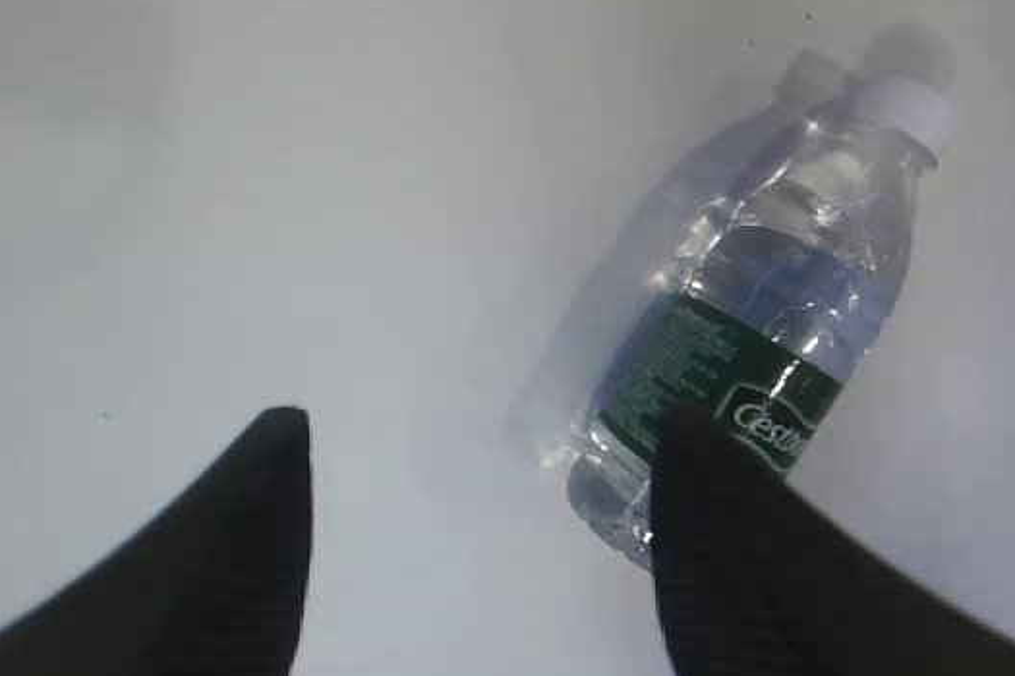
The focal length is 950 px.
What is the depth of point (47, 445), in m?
0.361
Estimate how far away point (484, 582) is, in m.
0.358
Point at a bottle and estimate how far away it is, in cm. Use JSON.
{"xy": [782, 284], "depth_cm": 29.6}
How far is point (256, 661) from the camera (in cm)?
9.4
